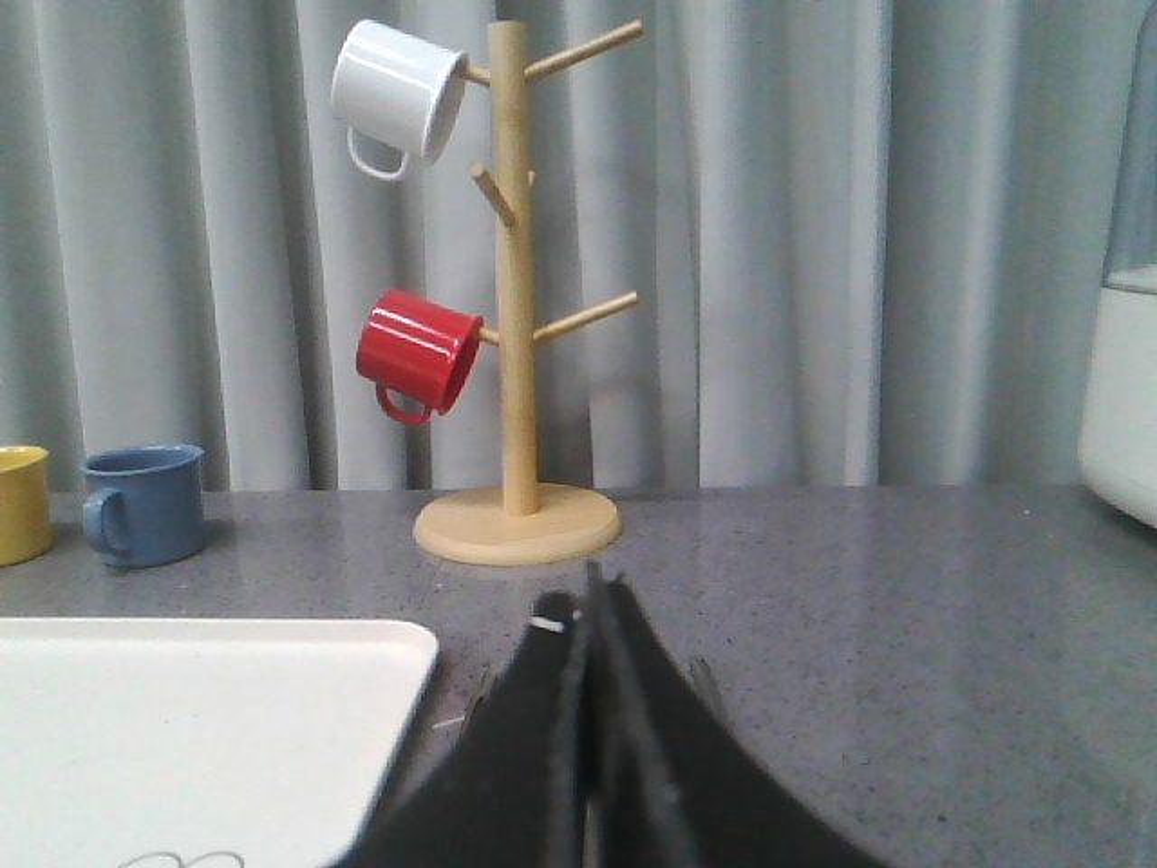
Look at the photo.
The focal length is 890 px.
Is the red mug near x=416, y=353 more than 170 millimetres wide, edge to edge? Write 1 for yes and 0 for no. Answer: 0
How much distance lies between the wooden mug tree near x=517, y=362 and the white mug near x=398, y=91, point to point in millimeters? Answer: 188
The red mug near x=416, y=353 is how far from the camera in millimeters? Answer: 593
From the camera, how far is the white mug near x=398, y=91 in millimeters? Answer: 539
